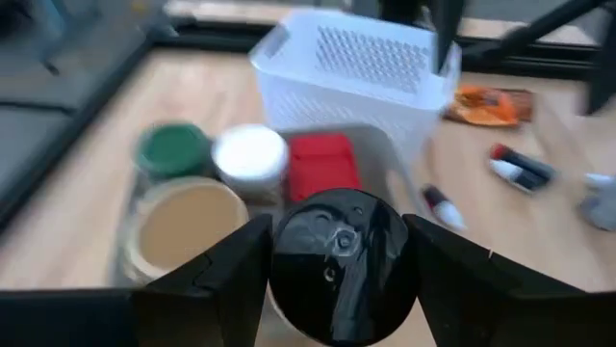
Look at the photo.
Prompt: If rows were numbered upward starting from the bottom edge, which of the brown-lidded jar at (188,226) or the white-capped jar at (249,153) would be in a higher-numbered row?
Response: The white-capped jar.

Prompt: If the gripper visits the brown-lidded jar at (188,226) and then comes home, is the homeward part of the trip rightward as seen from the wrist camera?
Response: Yes.

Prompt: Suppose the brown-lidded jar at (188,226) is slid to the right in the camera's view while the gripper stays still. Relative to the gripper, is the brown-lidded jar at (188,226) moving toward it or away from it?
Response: Toward it.

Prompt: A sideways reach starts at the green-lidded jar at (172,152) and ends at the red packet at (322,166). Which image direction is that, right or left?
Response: Right.

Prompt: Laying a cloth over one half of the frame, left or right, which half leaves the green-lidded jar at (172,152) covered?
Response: Left.

